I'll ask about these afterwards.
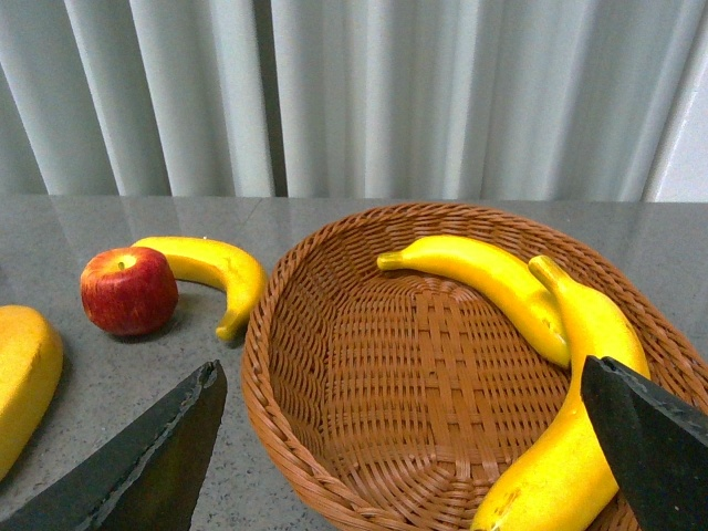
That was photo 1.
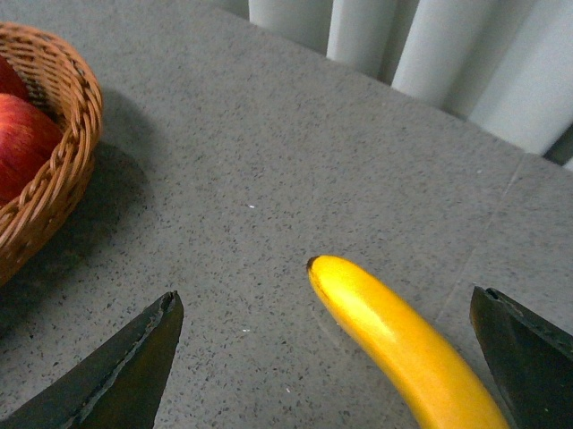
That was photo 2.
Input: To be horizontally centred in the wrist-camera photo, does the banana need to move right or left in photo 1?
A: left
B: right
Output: A
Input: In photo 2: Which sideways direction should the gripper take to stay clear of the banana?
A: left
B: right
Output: A
